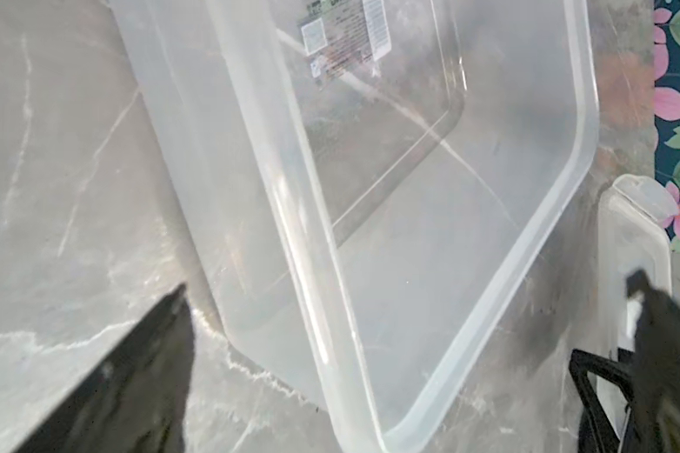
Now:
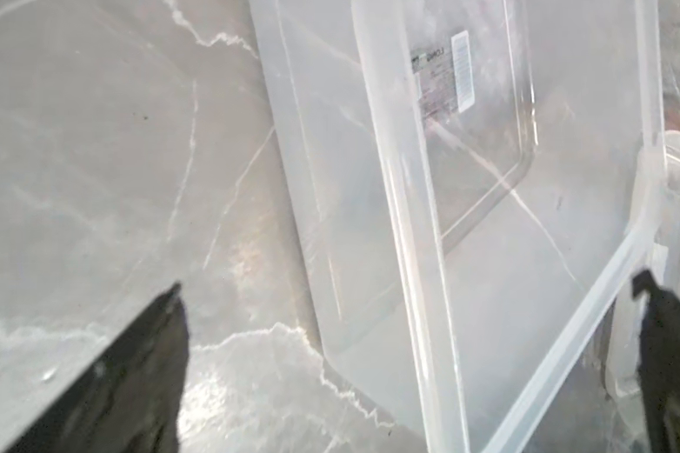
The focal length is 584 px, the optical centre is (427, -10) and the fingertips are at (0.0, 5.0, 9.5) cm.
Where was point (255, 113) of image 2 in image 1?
[113, 71]
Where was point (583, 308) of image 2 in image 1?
[516, 252]
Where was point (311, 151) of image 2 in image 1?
[190, 111]
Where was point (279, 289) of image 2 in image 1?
[164, 269]
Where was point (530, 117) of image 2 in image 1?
[456, 63]
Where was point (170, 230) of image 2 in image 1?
[6, 215]
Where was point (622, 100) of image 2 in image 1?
[553, 36]
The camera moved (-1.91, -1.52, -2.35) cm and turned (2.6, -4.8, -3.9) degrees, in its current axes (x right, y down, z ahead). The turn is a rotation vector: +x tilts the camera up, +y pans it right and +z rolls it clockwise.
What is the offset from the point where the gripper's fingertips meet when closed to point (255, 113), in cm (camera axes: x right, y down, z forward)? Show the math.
Match in image 1: (113, 71)
Lens distortion: small
Corrected for the turn = (113, 71) rotated by (-2.6, 4.8, 3.9) degrees = (166, 75)
Disparity in x = 166 − 255 = -89 px
Pixels from centre = 166 − 427 = -261 px
Depth = (focal length × move right − pixels from centre × move ahead) / disparity = (584 × (-1.91) − (-261) × (-2.35)) / (-89) = (-1115.44 − 613.35) / (-89) = -1728.79 / (-89) = 19.4 cm
Right of the camera ≈ -5.7 cm
Down from the camera ≈ 3.8 cm
From the fingertips = (right, down, depth) − fingertips = (-5.7, 3.8, 19.4) − (0.0, 5.0, 9.5) = (-5.7, -1.2, 9.9) cm
Would the fingertips close on that exact spot? no
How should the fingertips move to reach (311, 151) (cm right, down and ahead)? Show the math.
Match in image 1: (190, 111)
Lens distortion: small
Corrected for the turn = (190, 111) rotated by (-2.6, 4.8, 3.9) degrees = (235, 120)
Disparity in x = 235 − 311 = -76 px
Pixels from centre = 235 − 427 = -192 px
Depth = (focal length × move right − pixels from centre × move ahead) / disparity = (584 × (-1.91) − (-192) × (-2.35)) / (-76) = (-1115.44 − 451.2) / (-76) = -1566.64 / (-76) = 20.6 cm
Right of the camera ≈ -4.1 cm
Down from the camera ≈ 5.4 cm
From the fingertips = (right, down, depth) − fingertips = (-4.1, 5.4, 20.6) − (0.0, 5.0, 9.5) = (-4.1, 0.4, 11.1) cm
Would the fingertips close on that exact spot? no
